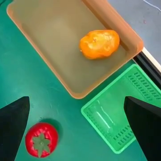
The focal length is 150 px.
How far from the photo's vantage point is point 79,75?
35.8 centimetres

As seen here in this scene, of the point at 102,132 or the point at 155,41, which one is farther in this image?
the point at 155,41

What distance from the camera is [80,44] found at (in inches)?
12.82

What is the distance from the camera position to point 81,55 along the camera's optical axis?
36.4 centimetres

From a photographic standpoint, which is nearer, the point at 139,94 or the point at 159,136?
the point at 159,136

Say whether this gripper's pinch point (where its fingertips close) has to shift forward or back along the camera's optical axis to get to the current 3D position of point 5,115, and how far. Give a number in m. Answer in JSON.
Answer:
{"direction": "back", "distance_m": 0.039}

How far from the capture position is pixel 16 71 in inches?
13.64

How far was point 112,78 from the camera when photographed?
14.35 inches

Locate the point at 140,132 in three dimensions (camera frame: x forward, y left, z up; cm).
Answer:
(9.6, -3.8, -3.3)

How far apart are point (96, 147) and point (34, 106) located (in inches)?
6.84

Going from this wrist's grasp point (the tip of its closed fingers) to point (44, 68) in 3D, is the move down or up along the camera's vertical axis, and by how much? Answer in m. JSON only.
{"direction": "up", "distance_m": 0.047}

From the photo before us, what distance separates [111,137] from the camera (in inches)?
12.73

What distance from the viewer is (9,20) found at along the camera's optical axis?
0.361 m

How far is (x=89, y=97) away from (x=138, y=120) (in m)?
0.257

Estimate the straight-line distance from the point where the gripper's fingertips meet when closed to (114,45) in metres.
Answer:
0.244

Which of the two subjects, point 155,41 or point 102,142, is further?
point 155,41

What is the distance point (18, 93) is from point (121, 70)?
0.257 metres

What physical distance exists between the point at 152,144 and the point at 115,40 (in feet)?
0.876

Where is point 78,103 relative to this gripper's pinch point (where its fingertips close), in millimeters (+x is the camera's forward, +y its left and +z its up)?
(239, 7, -36)

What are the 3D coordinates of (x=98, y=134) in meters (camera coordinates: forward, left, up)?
(0.344, -0.040, -0.126)

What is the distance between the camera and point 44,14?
0.369m

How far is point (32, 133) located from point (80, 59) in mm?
201

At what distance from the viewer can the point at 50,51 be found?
36.0 centimetres

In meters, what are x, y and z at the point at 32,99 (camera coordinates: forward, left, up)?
(0.342, 0.116, -0.047)

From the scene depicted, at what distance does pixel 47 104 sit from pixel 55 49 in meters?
0.136

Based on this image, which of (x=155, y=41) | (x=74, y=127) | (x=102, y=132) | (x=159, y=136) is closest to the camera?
(x=159, y=136)

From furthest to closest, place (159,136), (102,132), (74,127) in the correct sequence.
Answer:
(74,127) > (102,132) > (159,136)
